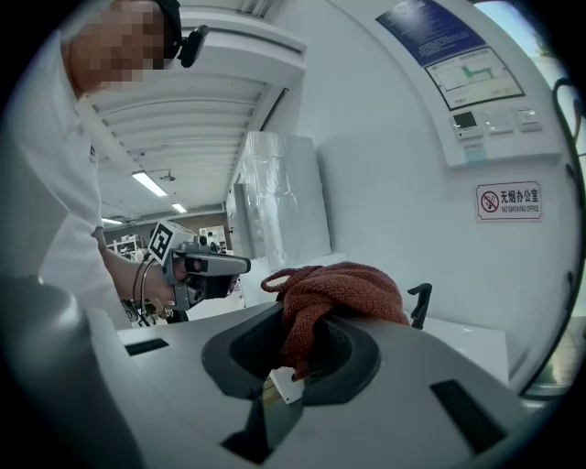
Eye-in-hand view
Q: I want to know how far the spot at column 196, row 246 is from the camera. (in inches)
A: Roughly 8.6 in
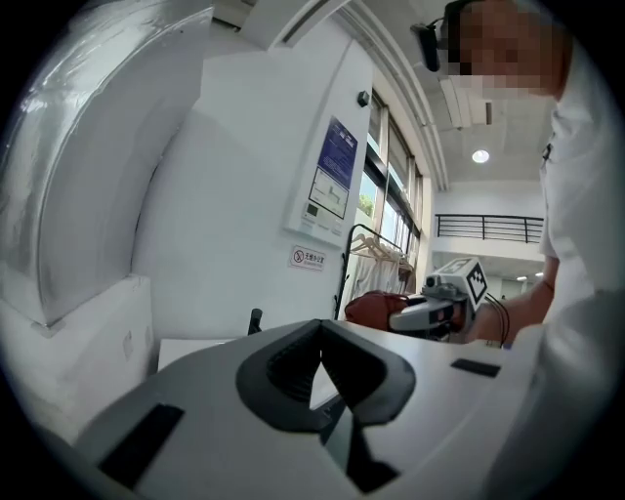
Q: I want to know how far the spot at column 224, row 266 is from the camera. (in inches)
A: Roughly 19.6 in
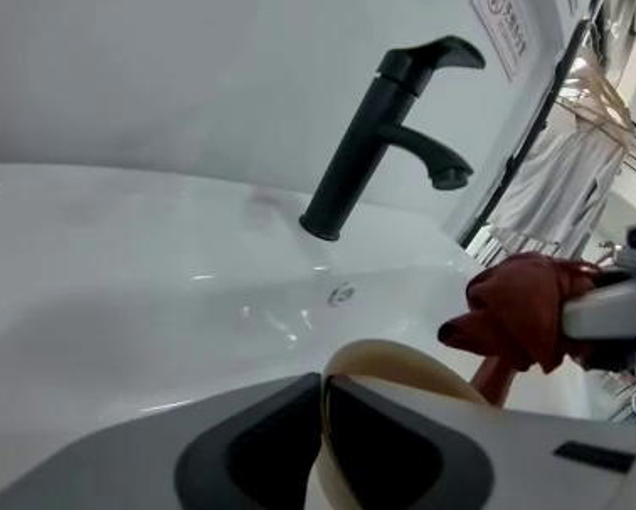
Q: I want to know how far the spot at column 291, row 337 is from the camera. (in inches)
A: Roughly 9.0 in
